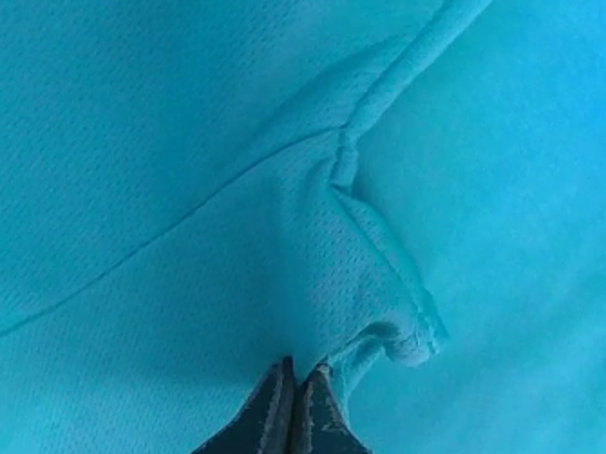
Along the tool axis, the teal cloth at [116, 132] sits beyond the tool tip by 2 cm.
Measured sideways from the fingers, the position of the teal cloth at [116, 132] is 3 cm to the left.
